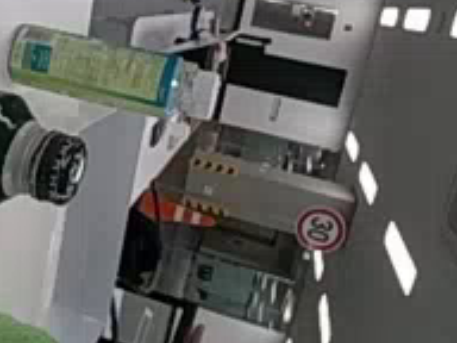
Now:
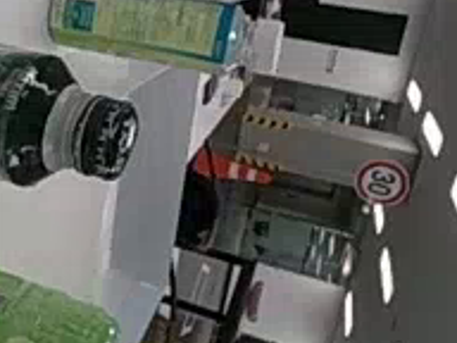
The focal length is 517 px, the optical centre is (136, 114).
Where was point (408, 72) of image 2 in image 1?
[346, 124]
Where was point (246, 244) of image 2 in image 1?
[189, 287]
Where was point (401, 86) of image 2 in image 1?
[339, 137]
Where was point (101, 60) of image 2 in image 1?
[56, 100]
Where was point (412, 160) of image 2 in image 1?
[349, 208]
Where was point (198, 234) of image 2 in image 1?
[141, 275]
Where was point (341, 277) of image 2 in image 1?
[282, 324]
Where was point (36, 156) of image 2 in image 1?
out of view
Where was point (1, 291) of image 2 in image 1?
out of view
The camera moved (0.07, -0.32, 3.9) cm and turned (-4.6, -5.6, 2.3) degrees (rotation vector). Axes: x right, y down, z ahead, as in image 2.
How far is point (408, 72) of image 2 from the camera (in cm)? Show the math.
In image 1: (346, 124)
Lens distortion: small
With the camera's turn undone = (346, 124) rotated by (4.6, 5.6, -2.3) degrees = (408, 72)
Disparity in x = 408 - 408 = 0 px, too small to triangulate
Estimated depth: about 856.2 cm
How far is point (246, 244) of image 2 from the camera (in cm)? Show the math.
In image 1: (189, 287)
Lens distortion: small
With the camera's turn undone = (189, 287) rotated by (4.6, 5.6, -2.3) degrees = (245, 241)
Disparity in y = 241 - 244 = -3 px, too small to triangulate
Estimated depth: about 986.1 cm
